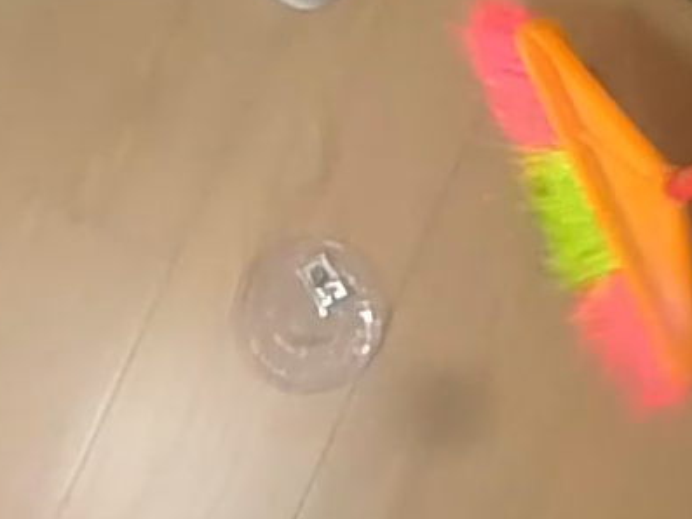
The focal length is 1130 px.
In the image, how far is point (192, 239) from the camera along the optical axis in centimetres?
116.6

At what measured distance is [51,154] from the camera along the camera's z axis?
47.27 inches

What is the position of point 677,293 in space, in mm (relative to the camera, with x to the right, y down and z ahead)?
(265, 28, 875)

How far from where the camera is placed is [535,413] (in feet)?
3.621

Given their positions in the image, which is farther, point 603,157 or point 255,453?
point 255,453

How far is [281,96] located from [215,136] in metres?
0.076

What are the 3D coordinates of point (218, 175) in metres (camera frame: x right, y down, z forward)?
(-0.120, -0.084, 1.159)

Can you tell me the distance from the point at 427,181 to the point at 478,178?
0.206 ft

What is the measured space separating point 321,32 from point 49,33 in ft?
0.903

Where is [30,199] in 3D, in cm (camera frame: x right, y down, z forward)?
(-30.8, -6.1, 121.1)

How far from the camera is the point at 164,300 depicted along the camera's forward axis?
3.845 ft

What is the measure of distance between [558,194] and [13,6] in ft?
1.992

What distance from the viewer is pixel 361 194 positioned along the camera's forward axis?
113.1 cm

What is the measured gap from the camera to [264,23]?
1134 mm

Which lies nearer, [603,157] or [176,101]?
[603,157]

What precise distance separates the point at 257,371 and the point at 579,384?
31.7 cm

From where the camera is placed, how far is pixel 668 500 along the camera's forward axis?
1082 millimetres

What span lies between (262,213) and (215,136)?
89 mm

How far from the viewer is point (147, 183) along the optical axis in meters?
1.174

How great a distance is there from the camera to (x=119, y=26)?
116.4cm
